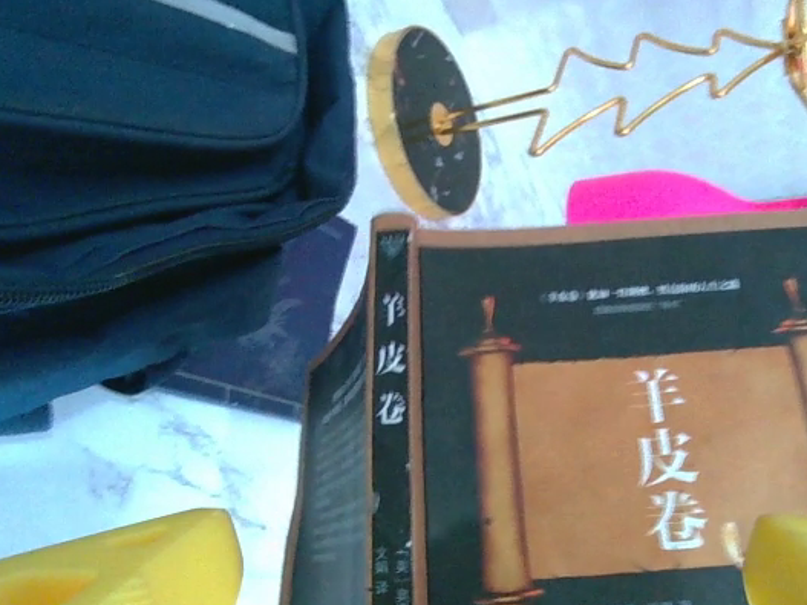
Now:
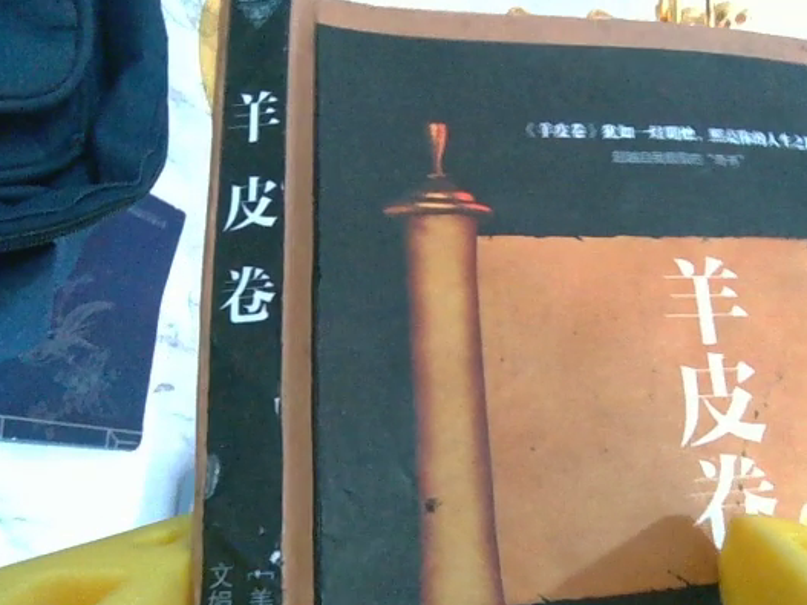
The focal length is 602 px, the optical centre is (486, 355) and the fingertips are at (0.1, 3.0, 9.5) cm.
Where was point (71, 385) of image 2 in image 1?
[271, 366]
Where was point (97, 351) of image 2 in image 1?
[290, 339]
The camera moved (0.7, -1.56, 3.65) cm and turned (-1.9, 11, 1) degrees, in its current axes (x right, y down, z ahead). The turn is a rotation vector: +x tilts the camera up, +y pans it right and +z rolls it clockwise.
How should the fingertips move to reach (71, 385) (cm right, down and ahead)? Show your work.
Match in image 1: (271, 366)
Lens distortion: too large to triangulate
Estimated depth: about 27.0 cm
Right of the camera: about -18.9 cm
Down from the camera: about 1.3 cm
From the fingertips = (right, down, depth) - fingertips = (-18.9, 1.3, 27.0) - (0.1, 3.0, 9.5) = (-19.0, -1.7, 17.5) cm
Between the fingers? no
